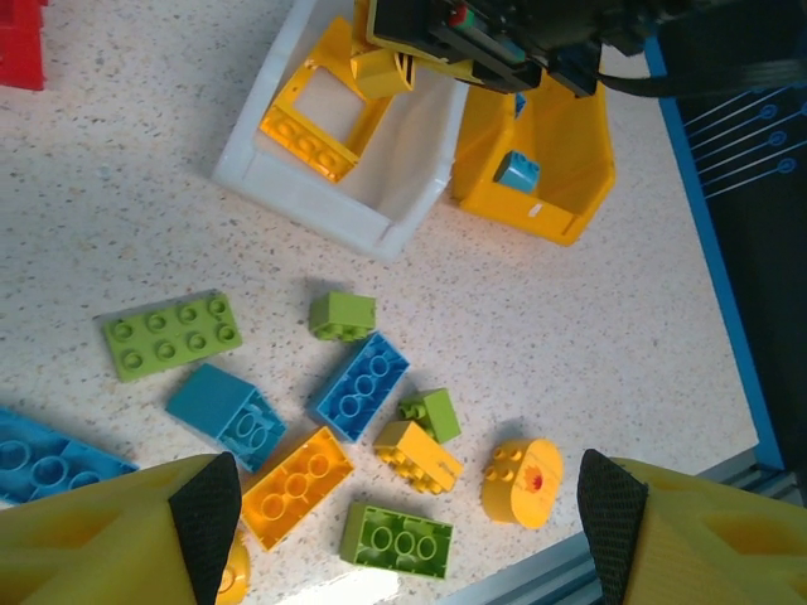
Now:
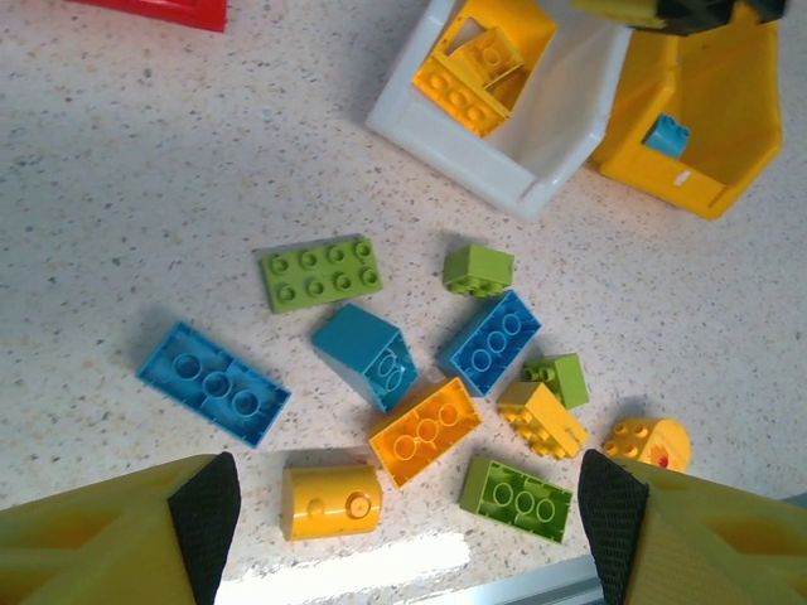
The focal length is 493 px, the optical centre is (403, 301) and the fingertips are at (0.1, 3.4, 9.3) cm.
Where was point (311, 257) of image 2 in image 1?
[159, 319]
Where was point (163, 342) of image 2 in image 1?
out of view
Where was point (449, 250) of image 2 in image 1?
[314, 296]
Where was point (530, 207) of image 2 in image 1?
[388, 250]
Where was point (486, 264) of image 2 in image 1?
[346, 310]
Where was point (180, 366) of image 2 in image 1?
[3, 456]
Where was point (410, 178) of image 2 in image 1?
[269, 227]
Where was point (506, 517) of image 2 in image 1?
[387, 561]
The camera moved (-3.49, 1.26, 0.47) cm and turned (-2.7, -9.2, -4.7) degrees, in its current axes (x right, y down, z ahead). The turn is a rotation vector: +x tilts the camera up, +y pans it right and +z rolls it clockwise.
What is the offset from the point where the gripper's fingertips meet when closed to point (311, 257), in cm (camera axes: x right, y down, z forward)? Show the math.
Match in image 1: (159, 319)
Lens distortion: small
With the camera's turn undone = (159, 319) rotated by (2.7, 9.2, 4.7) degrees = (251, 280)
Disparity in x = 251 − 311 = -60 px
Pixels from centre = 251 − 403 = -152 px
Depth = (focal length × move right − pixels from centre × move ahead) ÷ disparity = (493 × (-3.49) − (-152) × 0.47) ÷ (-60) = (-1720.57 − (-71.44)) ÷ (-60) = -1649.13 ÷ (-60) = 27.5 cm
Right of the camera = (x − centre x) × depth ÷ focal length = (311 − 403) × 27.5 ÷ 493 = -5.1 cm
Down from the camera = (y − centre y) × depth ÷ focal length = (257 − 301) × 27.5 ÷ 493 = -2.5 cm
Offset = (right, down, depth) − fingertips = (-5.1, -2.5, 27.5) − (0.1, 3.4, 9.3) = (-5.2, -5.9, 18.2) cm
Would closing now pinch that exact spot? no
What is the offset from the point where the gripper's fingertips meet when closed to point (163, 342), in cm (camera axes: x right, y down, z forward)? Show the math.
Match in image 1: out of view, so can't triangulate
Estimated depth ≈ 22.1 cm
Right of the camera = (x − centre x) × depth ÷ focal length = (163 − 403) × 22.1 ÷ 493 = -10.8 cm
Down from the camera = (y − centre y) × depth ÷ focal length = (342 − 301) × 22.1 ÷ 493 = 1.8 cm
Offset = (right, down, depth) − fingertips = (-10.8, 1.8, 22.1) − (0.1, 3.4, 9.3) = (-10.9, -1.6, 12.8) cm
Would closing now pinch that exact spot? no
